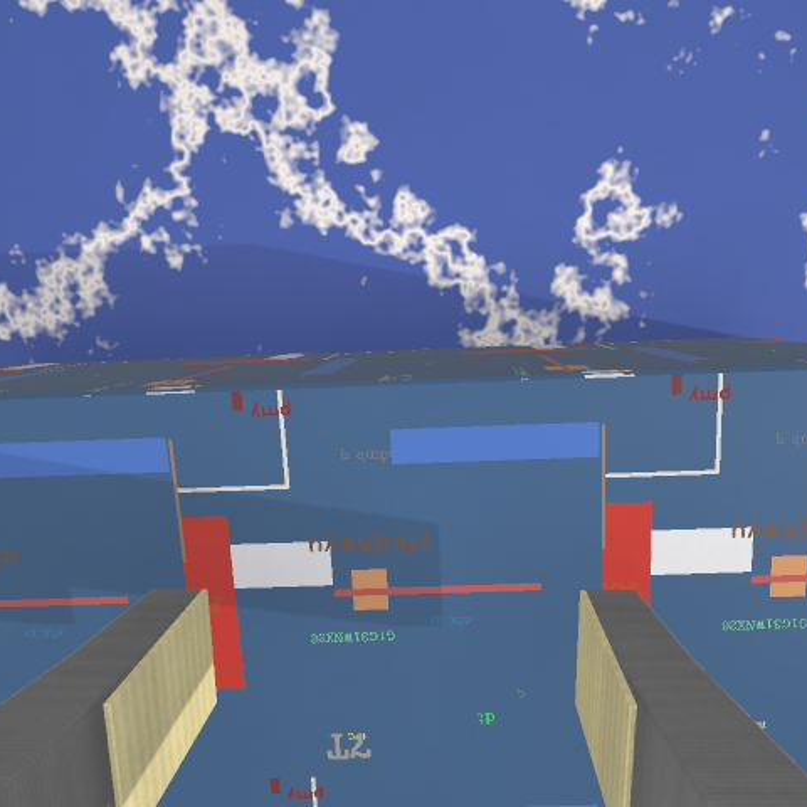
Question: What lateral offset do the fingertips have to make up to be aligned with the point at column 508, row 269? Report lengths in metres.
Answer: right by 0.027

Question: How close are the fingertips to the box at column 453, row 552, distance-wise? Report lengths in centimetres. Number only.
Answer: 2.1

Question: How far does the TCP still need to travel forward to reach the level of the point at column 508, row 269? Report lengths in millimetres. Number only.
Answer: 104

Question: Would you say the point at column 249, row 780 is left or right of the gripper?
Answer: left

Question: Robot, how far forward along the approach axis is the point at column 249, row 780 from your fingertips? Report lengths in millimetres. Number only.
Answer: 16

